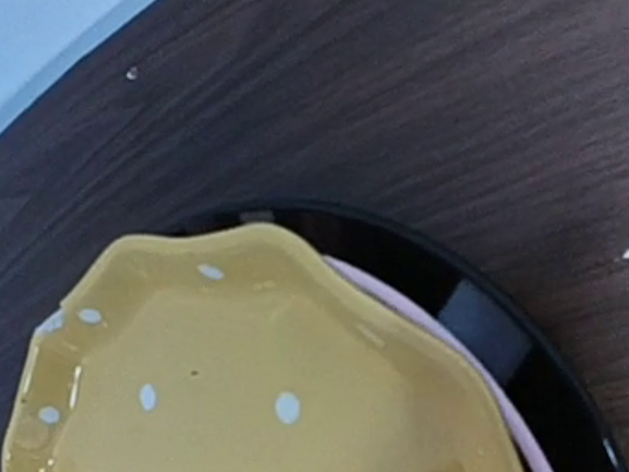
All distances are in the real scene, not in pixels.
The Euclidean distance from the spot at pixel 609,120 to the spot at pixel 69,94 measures 24.4 cm.
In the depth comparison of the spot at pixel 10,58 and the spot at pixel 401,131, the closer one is the spot at pixel 401,131.
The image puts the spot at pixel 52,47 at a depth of 31.2 cm.
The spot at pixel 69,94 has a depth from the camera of 28.8 cm.
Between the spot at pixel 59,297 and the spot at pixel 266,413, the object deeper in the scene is the spot at pixel 59,297.
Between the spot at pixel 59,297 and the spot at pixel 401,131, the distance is 16.9 cm.
